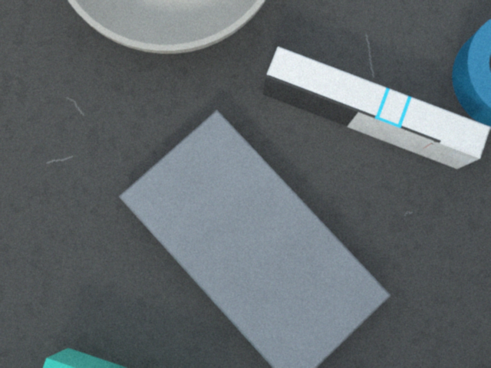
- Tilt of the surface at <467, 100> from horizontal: 90 deg
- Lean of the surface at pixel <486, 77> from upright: 90 deg
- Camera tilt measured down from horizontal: 82 deg
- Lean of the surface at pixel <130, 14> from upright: 57 deg
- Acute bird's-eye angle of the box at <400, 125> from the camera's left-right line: 21 deg
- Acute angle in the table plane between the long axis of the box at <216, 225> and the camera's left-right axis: 47 deg
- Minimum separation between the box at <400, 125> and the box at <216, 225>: 2 centimeters
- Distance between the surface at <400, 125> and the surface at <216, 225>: 9 centimeters
